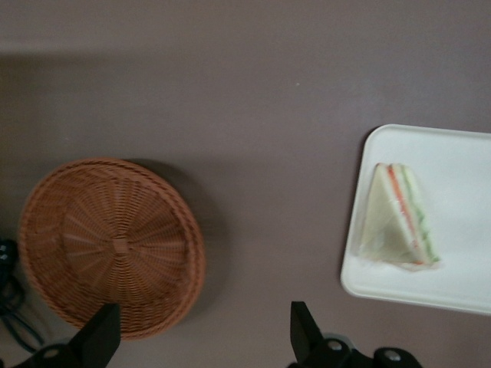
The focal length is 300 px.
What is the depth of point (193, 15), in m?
0.421
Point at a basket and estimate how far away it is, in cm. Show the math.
Pixel: (112, 246)
Opposite edges: (20, 225), (204, 268)
Span in pixels = √((204 - 20)² + (268 - 225)²) = 189 px
Actual span ≈ 28.9 cm
Distance = focal length · actual span / span in pixels = 300 · 28.9 / 189 = 45.9 cm
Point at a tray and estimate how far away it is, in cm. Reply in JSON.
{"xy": [452, 161], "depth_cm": 42.4}
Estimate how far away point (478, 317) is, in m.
0.464
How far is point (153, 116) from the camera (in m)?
0.453
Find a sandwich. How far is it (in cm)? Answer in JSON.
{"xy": [400, 218], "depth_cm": 37.4}
